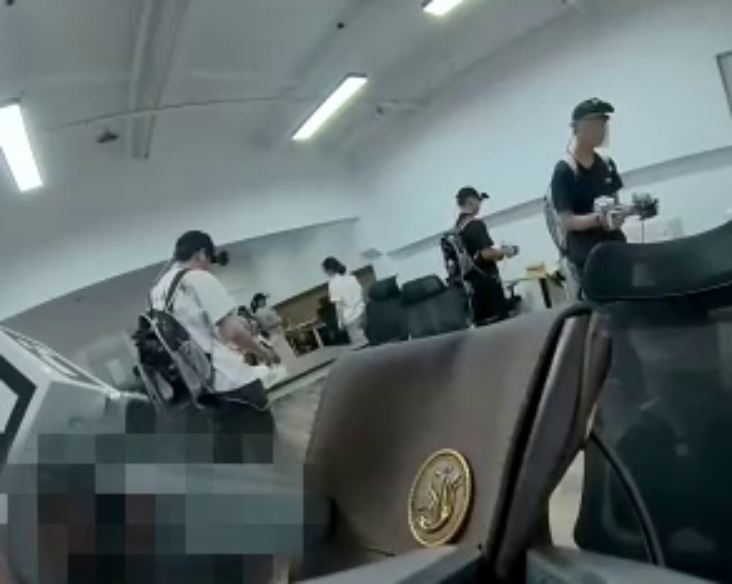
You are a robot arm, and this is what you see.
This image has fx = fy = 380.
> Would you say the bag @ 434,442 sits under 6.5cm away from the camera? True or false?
False
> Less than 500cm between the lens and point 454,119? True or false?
True
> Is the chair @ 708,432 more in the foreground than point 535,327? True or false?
False
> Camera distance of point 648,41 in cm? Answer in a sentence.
From where the picture was taken, point 648,41 is about 230.4cm away.
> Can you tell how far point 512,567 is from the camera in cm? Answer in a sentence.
Looking through the camera, point 512,567 is about 8.1cm away.
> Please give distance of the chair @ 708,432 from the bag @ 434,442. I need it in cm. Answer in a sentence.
distance from the chair @ 708,432 to the bag @ 434,442 is roughly 69.6cm
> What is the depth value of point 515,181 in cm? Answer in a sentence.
The distance from the camera to point 515,181 is 364.5cm.
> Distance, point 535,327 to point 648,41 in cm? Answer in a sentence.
The Euclidean distance from point 535,327 to point 648,41 measures 369.4cm.
